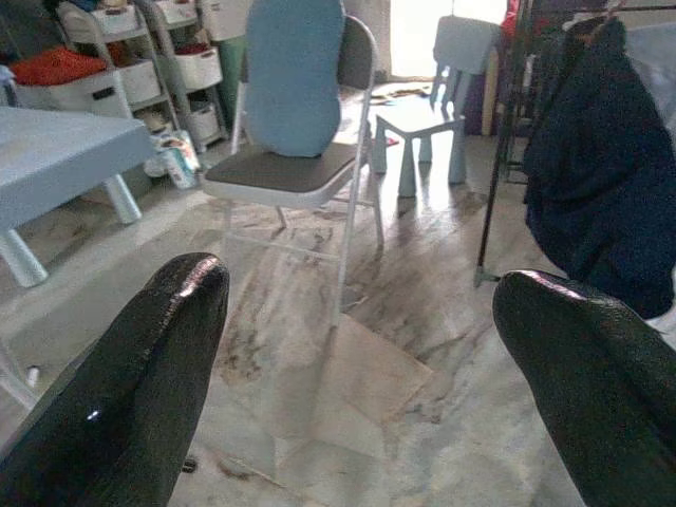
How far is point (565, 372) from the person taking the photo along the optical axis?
77mm

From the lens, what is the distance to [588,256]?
62.6cm

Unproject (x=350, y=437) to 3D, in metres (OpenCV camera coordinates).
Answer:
(0.020, 0.399, 0.935)

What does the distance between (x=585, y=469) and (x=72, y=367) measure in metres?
0.084

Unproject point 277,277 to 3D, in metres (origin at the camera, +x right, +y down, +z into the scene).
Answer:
(-0.206, 0.074, 1.394)

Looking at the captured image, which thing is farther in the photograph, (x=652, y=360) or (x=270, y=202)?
(x=270, y=202)

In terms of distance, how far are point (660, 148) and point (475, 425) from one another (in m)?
0.657

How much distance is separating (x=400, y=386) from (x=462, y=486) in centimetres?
25.4

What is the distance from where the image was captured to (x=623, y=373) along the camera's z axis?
0.210ft

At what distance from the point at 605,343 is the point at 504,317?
0.104 ft

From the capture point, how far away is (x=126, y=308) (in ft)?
0.245

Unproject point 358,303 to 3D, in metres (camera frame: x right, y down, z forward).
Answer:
(0.052, 0.144, 1.263)

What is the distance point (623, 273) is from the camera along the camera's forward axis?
1.862 ft

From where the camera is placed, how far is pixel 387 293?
129.1 centimetres

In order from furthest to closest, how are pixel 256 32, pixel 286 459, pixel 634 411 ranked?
pixel 256 32 > pixel 286 459 > pixel 634 411

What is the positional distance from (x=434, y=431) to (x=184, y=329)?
3.144 feet

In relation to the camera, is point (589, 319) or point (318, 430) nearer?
point (589, 319)

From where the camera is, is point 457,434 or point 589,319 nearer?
point 589,319

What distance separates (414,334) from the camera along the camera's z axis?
115.0 cm

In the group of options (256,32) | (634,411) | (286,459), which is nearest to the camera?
(634,411)

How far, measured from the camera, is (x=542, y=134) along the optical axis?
678 millimetres

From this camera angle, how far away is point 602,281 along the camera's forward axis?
60.9cm

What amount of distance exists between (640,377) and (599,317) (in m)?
0.012
